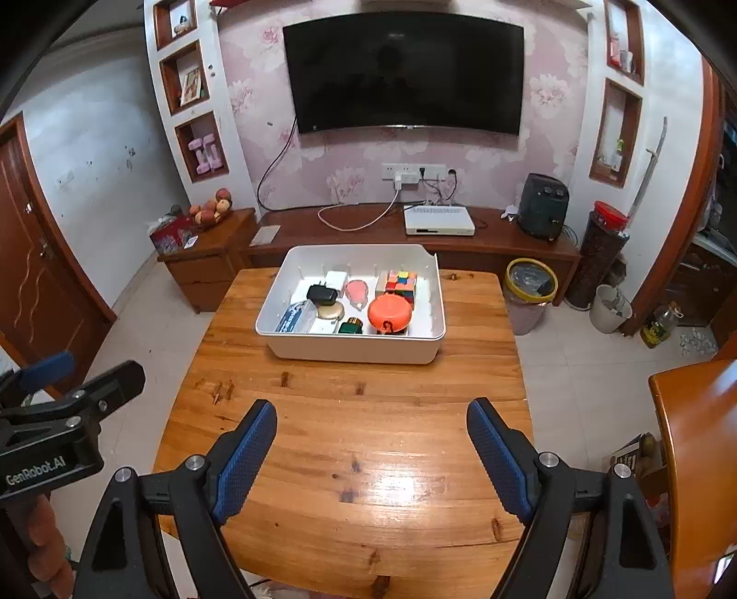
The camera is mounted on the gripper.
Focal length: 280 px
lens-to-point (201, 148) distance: 1.142 meters
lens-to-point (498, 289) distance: 0.591 meters
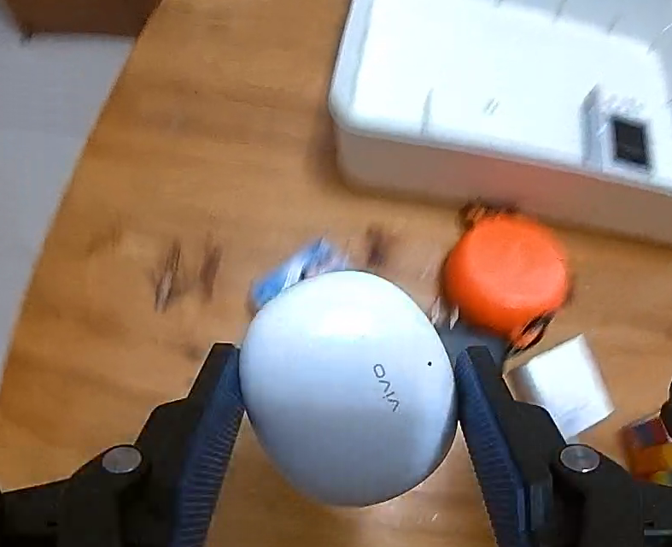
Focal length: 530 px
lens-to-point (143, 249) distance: 0.335 meters
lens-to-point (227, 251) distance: 0.337 meters
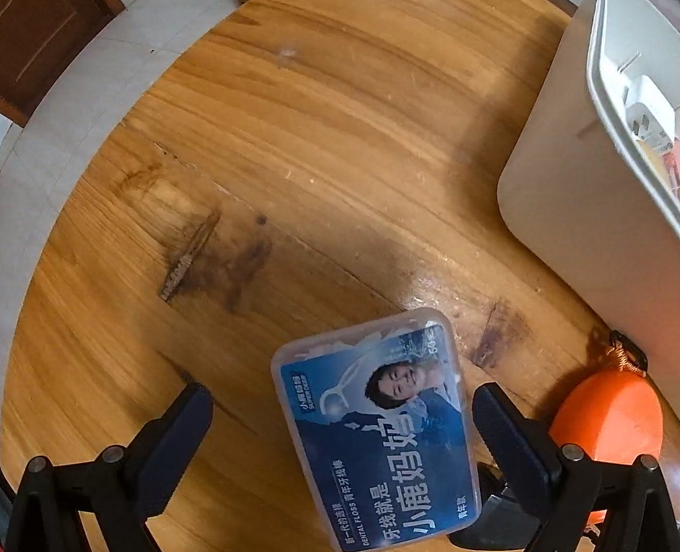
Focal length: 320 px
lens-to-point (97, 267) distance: 0.127 meters
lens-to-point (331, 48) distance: 0.140 meters
